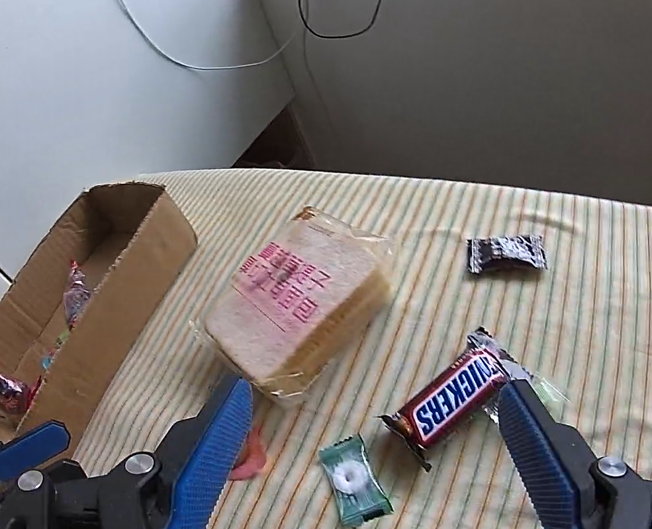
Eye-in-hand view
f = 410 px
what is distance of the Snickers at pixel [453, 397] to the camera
18.4 centimetres
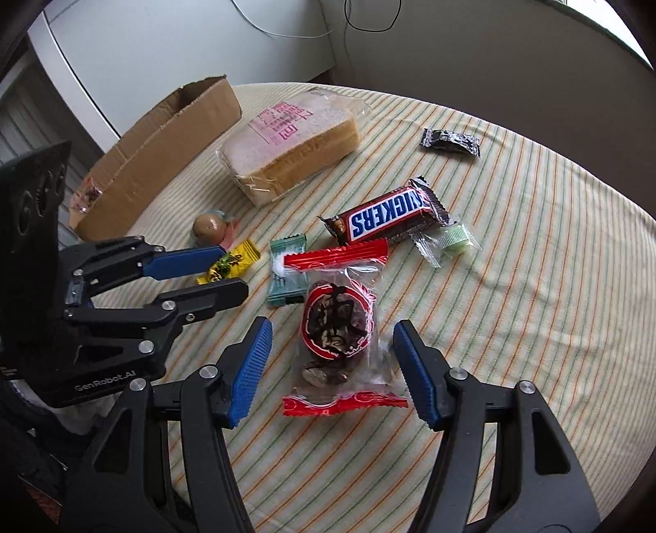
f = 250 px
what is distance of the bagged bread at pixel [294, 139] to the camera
16.2 centimetres
